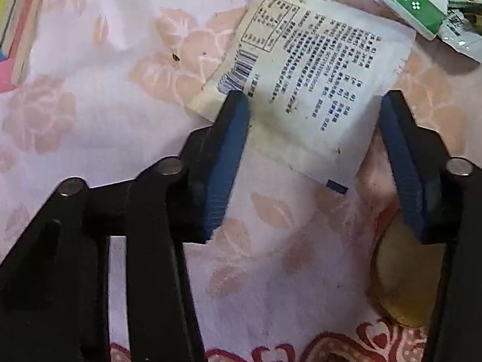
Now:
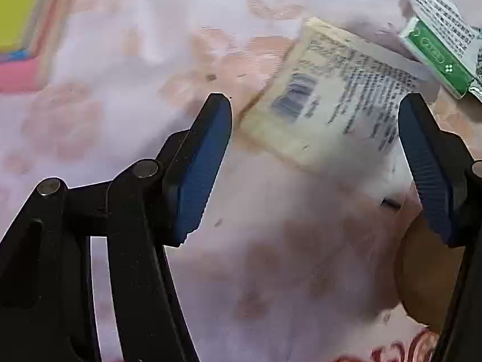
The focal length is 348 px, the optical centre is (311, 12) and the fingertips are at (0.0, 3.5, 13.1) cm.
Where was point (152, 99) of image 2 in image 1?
[121, 85]
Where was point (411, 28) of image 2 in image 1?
out of view
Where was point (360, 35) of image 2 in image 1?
out of view
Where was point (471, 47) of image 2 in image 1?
out of view
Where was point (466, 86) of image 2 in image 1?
[437, 25]
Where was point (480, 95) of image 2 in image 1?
[457, 44]
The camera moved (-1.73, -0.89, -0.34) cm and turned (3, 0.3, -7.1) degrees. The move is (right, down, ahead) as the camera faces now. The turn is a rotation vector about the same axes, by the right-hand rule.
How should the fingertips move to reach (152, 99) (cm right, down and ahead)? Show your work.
Same point in image 1: (121, 85)
Lens distortion: too large to triangulate
Depth by eye ≈ 11.4 cm
Right of the camera ≈ -5.8 cm
Down from the camera ≈ 3.2 cm
From the fingertips = (right, down, depth) - fingertips = (-5.8, 3.2, 11.4) - (0.0, 3.5, 13.1) = (-5.8, -0.3, -1.7) cm
Between the fingers? no
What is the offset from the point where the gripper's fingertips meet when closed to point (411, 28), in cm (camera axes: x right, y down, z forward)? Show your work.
Same point in image 1: out of view, so can't triangulate
Depth by eye ≈ 13.2 cm
Right of the camera = (x - centre x) × depth / focal length = (411 - 311) × 13.2 / 348 = 3.8 cm
Down from the camera = (y - centre y) × depth / focal length = (28 - 12) × 13.2 / 348 = 0.6 cm
From the fingertips = (right, down, depth) - fingertips = (3.8, 0.6, 13.2) - (0.0, 3.5, 13.1) = (3.8, -2.9, 0.1) cm
Between the fingers? no
